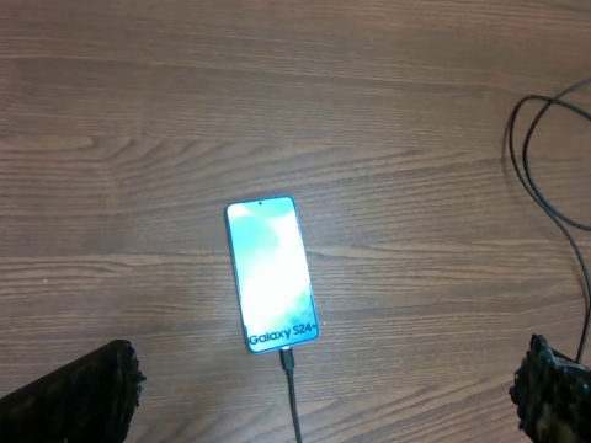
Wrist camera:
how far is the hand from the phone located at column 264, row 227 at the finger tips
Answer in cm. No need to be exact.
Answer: 34 centimetres
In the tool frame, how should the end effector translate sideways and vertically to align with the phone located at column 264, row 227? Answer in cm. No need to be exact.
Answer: 8 centimetres to the left / 12 centimetres down
